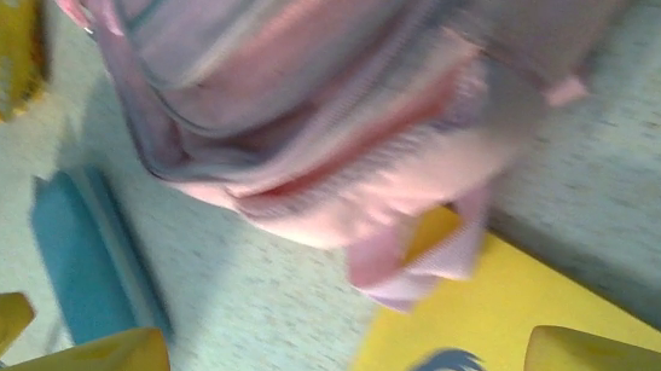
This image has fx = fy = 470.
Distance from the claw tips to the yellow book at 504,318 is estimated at 4.9 inches.
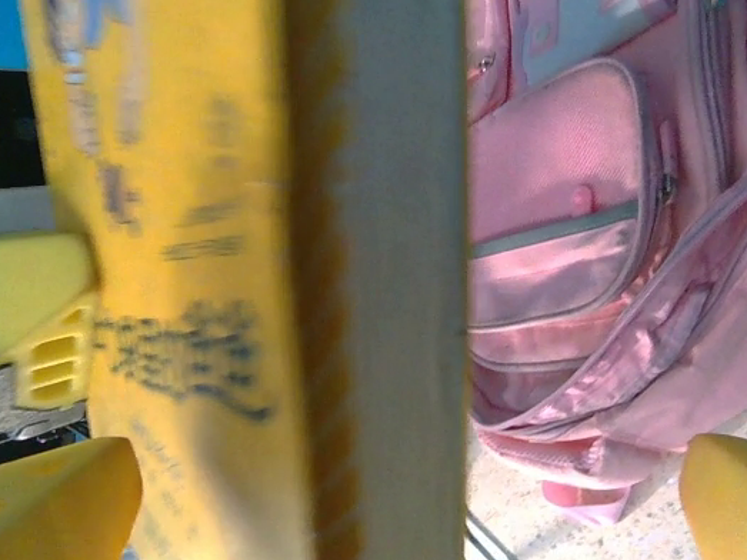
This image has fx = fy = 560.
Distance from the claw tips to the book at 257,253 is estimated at 1.8 inches.
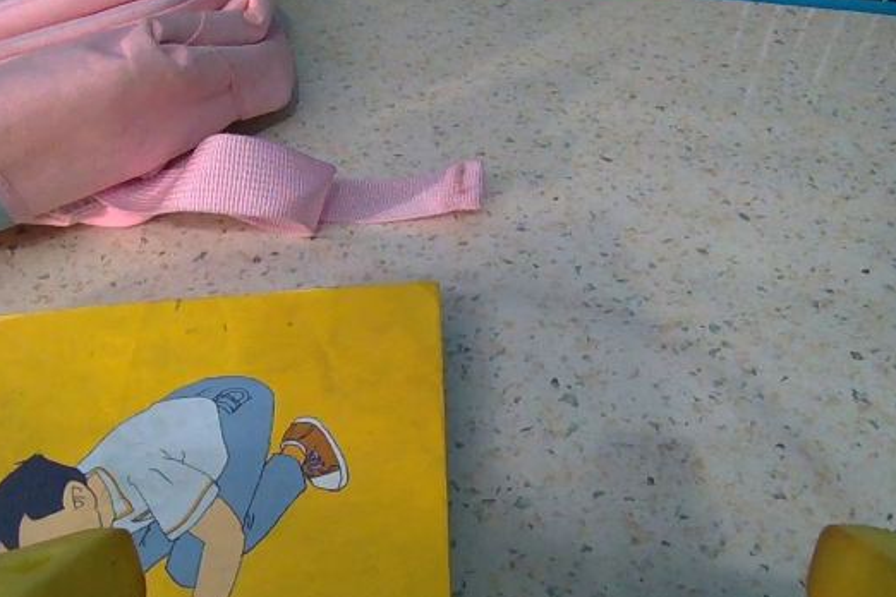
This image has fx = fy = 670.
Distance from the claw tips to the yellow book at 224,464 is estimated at 3.7 inches.
